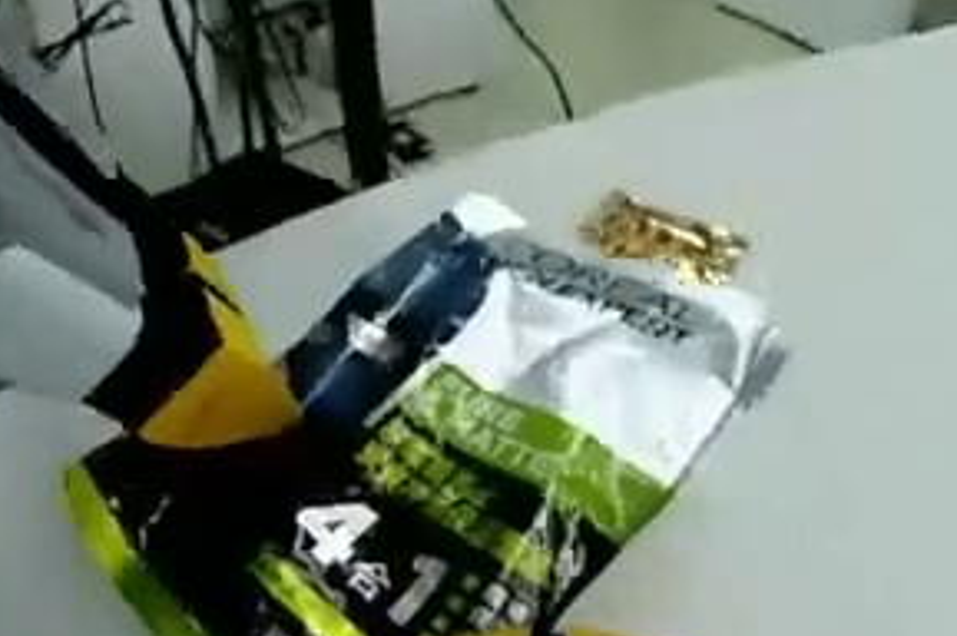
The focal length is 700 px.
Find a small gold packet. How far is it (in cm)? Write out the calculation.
Pixel: (630, 230)
Edges: (592, 216), (737, 265)
Size in pixels = √((737 − 592)² + (265 − 216)²) = 153 px
Physical size ≈ 6.5 cm
Distance = focal length × physical size ÷ size in pixels = 700 × 6.5 ÷ 153 = 29.7 cm
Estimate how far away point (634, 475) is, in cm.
14.1
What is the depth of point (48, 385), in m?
0.082
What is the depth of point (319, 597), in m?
0.127
